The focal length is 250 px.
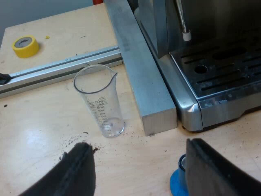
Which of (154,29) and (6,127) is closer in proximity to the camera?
(154,29)

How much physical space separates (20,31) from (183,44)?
0.47 m

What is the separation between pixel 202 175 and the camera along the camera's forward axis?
0.10 m

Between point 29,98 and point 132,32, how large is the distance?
0.786 feet

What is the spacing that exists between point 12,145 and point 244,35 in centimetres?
43.0

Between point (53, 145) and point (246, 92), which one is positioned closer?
point (246, 92)

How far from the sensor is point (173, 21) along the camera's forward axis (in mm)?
382

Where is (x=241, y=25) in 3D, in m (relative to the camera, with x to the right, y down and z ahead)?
(0.179, -0.131, 0.415)

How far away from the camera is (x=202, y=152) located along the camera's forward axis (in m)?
0.10

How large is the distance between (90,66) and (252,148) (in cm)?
25.2

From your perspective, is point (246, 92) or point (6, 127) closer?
point (246, 92)

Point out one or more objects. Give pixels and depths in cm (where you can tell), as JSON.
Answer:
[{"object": "metal bar", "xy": [140, 69], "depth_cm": 41.5}, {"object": "aluminium rail", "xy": [57, 69], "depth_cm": 48.9}, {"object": "clear measuring glass", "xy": [99, 100]}, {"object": "yellow tape roll", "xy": [26, 46], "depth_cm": 57.3}, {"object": "blue tamper", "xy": [179, 179], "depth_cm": 29.6}]

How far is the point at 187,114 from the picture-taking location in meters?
0.35

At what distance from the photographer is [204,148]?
4.04 inches

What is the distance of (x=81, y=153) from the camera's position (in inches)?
4.00

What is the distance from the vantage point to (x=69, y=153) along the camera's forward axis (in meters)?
0.10

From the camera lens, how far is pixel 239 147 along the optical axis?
1.152ft

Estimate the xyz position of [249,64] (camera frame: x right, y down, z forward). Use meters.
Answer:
(0.173, -0.060, 0.373)
